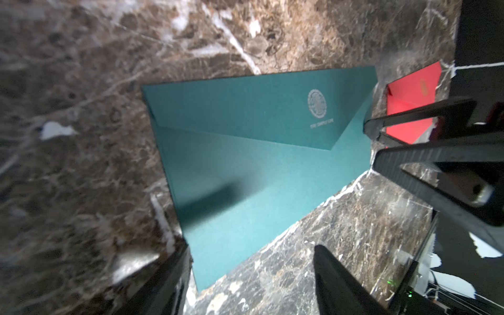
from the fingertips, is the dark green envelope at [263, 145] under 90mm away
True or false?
true
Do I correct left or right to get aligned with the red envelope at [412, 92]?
right
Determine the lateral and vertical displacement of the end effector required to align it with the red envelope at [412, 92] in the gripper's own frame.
right: 23.8cm / up: 4.6cm
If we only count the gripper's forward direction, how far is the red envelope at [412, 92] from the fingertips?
20.1cm
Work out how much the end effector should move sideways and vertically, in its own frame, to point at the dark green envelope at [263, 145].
right: 1.0cm / up: 4.0cm
